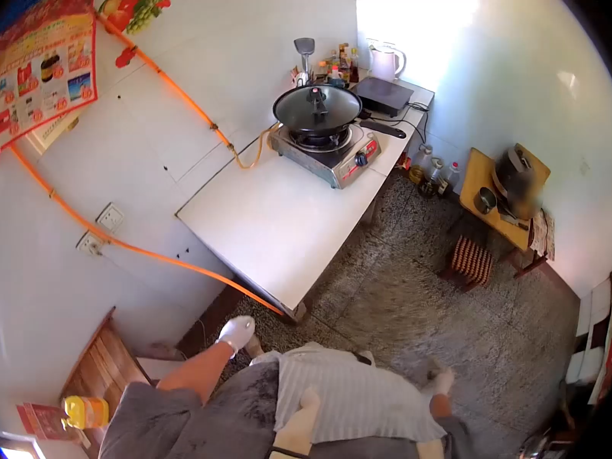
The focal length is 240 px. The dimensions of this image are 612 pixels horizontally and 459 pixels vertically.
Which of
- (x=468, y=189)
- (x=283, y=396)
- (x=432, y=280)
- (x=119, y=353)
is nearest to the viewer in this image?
(x=283, y=396)

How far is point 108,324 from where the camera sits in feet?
2.17

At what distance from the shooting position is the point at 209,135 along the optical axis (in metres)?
0.76

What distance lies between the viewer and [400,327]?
4.073ft

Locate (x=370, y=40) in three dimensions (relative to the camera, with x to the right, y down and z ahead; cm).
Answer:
(48.0, -129.6, 118.8)

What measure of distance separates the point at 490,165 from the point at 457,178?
17.12 inches

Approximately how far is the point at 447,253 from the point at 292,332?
1.20 meters

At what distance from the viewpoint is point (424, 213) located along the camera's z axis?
1.67 metres

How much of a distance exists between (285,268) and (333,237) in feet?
0.61

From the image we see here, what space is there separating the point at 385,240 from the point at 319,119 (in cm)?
106.9

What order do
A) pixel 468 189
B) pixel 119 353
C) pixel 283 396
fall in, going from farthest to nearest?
pixel 468 189, pixel 119 353, pixel 283 396

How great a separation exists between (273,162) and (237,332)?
628mm

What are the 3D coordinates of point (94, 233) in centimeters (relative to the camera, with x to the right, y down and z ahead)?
(-67.3, 1.1, 52.7)

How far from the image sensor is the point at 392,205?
1702 millimetres

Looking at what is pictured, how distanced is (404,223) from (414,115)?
0.80 meters

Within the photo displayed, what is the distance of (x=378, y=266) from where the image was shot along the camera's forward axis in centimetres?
147.9

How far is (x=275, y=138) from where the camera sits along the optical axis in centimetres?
88.4

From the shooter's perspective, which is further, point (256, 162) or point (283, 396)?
point (256, 162)

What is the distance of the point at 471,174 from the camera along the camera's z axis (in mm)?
1224

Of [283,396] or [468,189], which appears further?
[468,189]

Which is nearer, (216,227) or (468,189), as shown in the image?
(216,227)

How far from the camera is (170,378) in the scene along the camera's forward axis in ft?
0.95

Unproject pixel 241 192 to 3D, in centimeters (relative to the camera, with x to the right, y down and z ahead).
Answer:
(-24.4, -14.1, 86.4)
